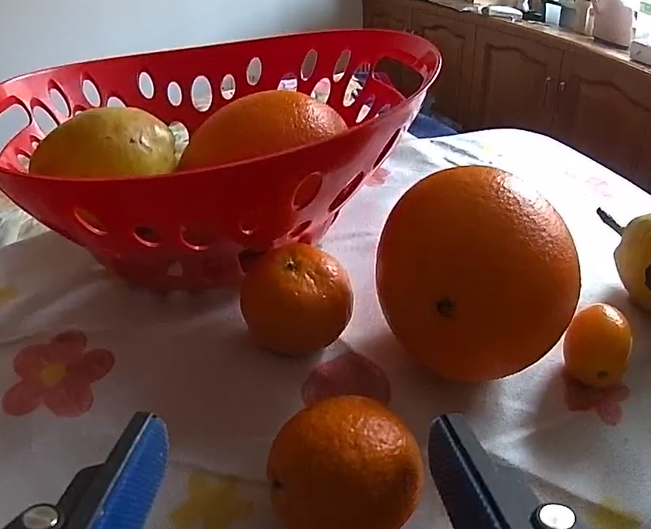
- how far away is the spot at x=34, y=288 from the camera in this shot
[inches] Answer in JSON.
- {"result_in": 9.0}
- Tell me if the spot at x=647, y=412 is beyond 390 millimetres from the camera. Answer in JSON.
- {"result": false}
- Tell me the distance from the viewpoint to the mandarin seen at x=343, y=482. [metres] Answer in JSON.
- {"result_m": 0.110}
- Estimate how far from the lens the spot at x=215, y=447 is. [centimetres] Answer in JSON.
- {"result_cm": 15.9}
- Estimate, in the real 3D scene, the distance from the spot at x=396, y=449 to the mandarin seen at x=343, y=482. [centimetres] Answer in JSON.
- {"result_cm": 1.7}
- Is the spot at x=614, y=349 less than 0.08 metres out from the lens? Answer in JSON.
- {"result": false}
